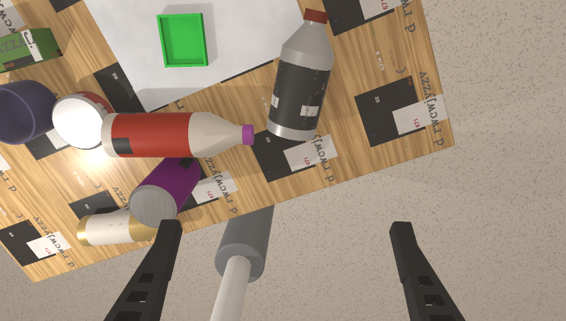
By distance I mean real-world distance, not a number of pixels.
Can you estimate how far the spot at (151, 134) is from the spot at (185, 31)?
5.9 inches
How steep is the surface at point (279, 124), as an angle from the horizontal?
30 degrees
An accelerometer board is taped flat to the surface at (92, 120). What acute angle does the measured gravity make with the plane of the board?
90 degrees
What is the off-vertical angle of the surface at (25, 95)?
0 degrees
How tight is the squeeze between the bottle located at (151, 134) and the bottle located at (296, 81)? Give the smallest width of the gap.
0.8 inches
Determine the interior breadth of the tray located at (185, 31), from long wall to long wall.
2.1 inches
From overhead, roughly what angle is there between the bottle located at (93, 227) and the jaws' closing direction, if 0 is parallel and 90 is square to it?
9 degrees
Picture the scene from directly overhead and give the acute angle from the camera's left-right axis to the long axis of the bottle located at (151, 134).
1 degree
